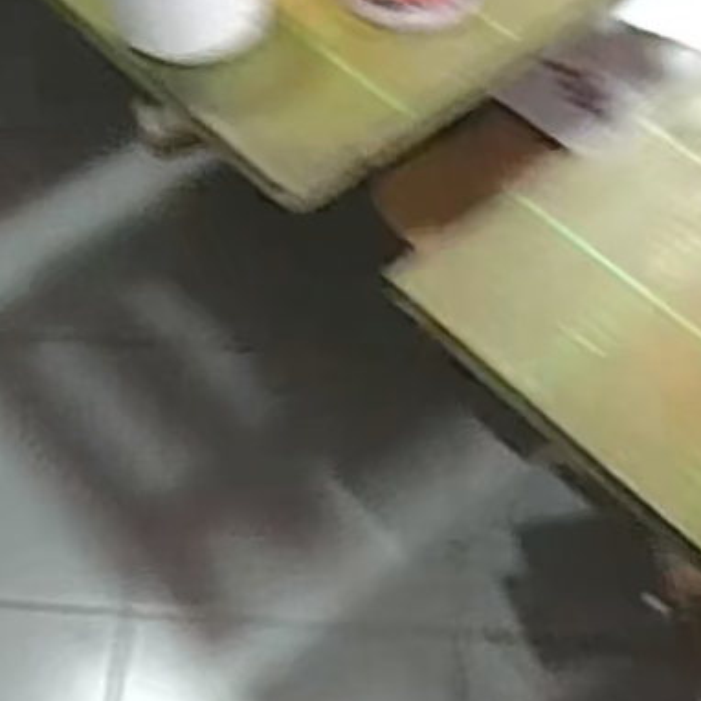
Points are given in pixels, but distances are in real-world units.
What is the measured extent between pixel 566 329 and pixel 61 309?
115.3cm

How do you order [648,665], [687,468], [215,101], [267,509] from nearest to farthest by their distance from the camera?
1. [687,468]
2. [215,101]
3. [648,665]
4. [267,509]

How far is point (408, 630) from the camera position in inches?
59.01

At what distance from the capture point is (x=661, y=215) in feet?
2.489

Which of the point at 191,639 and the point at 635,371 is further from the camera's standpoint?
the point at 191,639

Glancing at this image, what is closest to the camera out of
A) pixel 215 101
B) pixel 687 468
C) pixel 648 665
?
pixel 687 468

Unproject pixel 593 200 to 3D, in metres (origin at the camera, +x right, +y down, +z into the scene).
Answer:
(0.144, -0.089, 0.764)

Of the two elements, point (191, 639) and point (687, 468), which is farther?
point (191, 639)

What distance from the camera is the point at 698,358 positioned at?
685 mm

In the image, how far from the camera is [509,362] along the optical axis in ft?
2.256

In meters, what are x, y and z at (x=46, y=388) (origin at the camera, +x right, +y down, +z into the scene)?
(-0.409, 0.050, 1.724)

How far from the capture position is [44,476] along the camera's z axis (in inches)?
68.07

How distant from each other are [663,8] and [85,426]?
1.066 m

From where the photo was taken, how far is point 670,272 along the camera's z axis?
2.420 ft

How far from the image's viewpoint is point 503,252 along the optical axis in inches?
28.97

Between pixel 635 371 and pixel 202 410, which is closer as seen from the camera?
pixel 635 371

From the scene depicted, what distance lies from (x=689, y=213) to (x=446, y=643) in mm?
835

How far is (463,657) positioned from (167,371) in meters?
0.544

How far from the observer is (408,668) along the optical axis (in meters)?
1.482

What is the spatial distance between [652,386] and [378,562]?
91.5cm

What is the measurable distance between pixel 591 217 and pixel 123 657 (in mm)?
986

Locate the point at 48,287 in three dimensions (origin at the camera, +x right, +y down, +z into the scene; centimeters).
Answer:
(-41.1, -8.6, 173.4)

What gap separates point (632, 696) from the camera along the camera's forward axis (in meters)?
1.424
